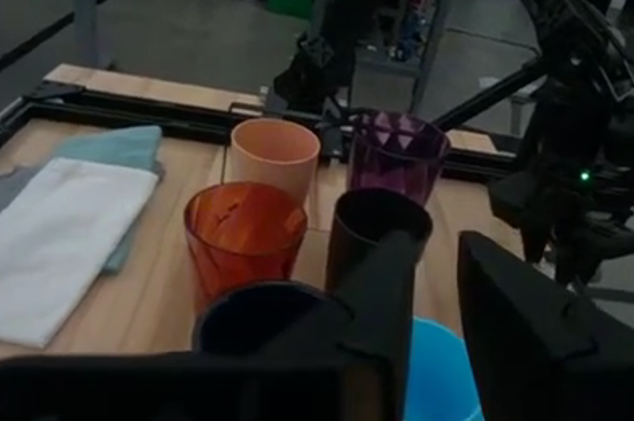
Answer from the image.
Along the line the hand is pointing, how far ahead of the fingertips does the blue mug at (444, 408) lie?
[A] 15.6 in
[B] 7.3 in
B

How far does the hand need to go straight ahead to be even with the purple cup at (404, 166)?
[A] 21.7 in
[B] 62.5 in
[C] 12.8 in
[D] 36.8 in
C

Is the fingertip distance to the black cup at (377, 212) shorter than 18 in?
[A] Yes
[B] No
A

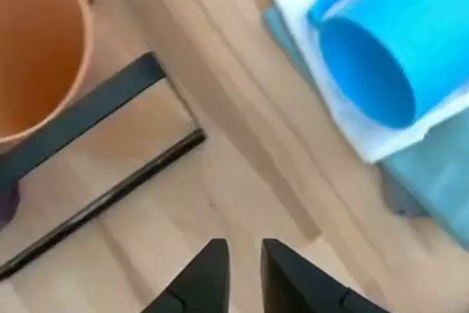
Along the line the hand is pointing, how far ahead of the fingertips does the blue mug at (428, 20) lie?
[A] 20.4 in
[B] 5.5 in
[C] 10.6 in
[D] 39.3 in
B

